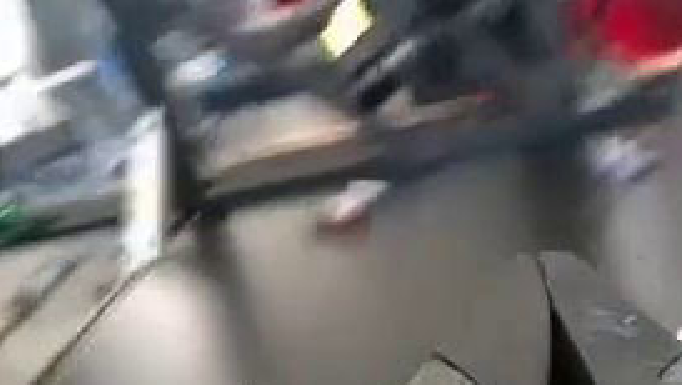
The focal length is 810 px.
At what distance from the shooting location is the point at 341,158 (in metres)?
0.802

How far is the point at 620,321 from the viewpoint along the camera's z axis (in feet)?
0.267

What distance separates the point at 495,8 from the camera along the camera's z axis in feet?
1.527

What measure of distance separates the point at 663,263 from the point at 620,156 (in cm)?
19.2

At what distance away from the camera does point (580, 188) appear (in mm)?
612

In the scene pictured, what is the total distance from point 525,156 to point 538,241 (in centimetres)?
17.5

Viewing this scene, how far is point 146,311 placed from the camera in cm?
64.8

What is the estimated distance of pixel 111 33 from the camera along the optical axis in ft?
2.452

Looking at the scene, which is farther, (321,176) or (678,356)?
(321,176)

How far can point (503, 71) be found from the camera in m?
0.482

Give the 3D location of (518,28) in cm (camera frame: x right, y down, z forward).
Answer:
(10.8, -9.9, 47.7)

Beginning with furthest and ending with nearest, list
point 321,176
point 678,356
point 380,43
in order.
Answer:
point 321,176 → point 380,43 → point 678,356

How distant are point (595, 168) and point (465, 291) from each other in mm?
193

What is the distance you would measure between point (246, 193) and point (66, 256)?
17.7 centimetres

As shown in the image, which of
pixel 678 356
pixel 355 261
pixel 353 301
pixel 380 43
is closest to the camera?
pixel 678 356

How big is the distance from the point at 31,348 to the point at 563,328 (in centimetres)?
61.0

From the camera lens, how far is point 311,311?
1.840 feet

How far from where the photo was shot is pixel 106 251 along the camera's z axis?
79.0 centimetres

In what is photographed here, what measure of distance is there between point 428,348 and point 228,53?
423mm

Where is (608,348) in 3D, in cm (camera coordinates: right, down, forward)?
(2.6, 1.5, 7.6)

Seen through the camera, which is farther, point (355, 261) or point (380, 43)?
point (355, 261)

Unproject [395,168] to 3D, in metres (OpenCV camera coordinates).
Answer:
(0.055, -0.023, 0.774)

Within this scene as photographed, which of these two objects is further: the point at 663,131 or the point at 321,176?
the point at 321,176
